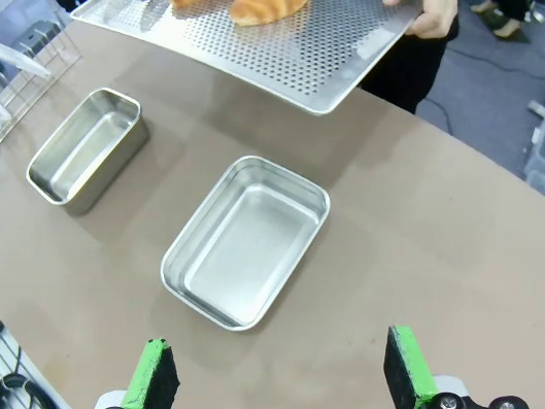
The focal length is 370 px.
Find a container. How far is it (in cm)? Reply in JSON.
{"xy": [235, 254], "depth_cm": 45.2}
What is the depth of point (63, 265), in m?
0.474
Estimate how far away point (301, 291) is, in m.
0.431
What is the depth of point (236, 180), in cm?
46.0
